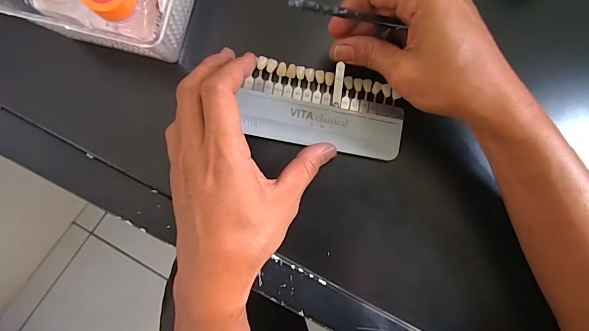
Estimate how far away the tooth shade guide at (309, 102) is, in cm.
30.2
